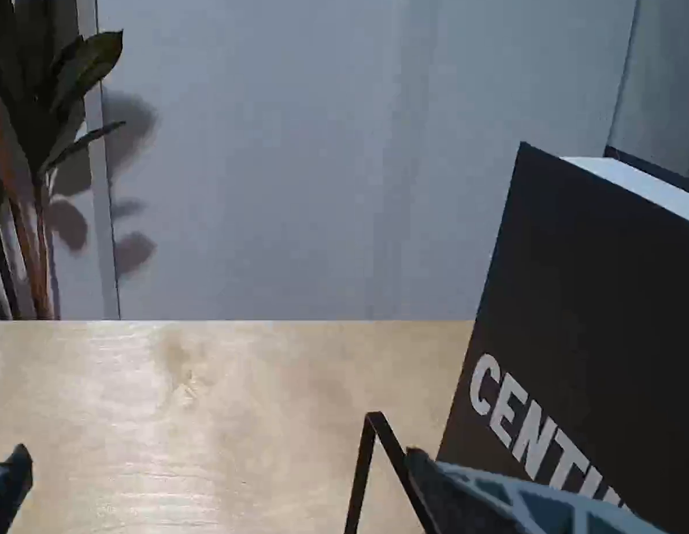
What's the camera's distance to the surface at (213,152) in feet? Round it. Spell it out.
Five feet.
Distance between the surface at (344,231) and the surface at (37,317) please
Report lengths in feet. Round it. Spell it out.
Three feet.
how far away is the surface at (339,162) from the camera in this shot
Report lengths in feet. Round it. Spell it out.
Five feet.
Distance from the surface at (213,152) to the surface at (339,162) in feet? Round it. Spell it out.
One foot.
